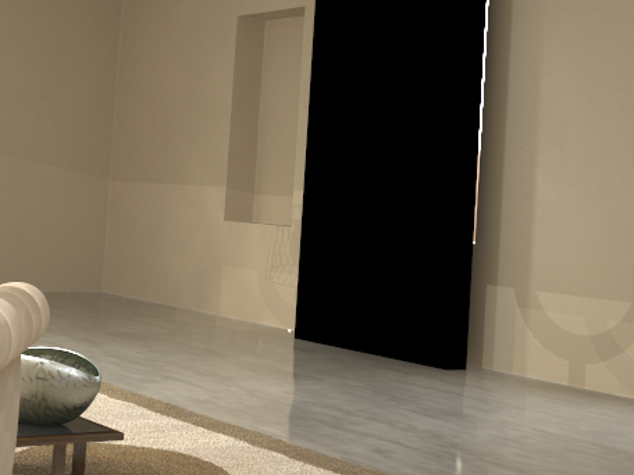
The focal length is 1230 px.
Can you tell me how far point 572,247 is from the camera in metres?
5.81

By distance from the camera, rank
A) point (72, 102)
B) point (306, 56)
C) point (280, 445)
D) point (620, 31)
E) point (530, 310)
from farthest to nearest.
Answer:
point (72, 102) > point (306, 56) > point (530, 310) > point (620, 31) > point (280, 445)

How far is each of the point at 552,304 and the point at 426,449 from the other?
81.5 inches

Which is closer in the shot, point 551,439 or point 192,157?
point 551,439

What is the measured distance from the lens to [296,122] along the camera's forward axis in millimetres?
7770

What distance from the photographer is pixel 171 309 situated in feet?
26.8

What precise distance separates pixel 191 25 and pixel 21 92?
1.33m

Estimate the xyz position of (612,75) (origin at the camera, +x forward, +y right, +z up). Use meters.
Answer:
(5.65, 1.33, 0.74)

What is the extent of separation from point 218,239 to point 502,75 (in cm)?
253

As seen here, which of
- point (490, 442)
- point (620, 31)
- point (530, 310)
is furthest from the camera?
point (530, 310)

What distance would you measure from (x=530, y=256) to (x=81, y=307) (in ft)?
10.2

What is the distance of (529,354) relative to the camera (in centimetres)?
599

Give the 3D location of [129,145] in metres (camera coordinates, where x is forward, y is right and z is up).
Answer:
(8.89, -1.36, 0.67)

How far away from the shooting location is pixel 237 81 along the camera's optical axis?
794 cm

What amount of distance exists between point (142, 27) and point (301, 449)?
564cm

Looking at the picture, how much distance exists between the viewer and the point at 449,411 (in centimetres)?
478

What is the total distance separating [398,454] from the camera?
3.87m

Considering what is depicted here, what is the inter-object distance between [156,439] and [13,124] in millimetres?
5287

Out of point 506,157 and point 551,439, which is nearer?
point 551,439

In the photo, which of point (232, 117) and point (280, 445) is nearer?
point (280, 445)

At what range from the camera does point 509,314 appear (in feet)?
20.0

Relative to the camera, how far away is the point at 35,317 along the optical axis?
7.48 ft

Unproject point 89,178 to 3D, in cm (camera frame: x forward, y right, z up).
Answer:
(897, -167, 43)
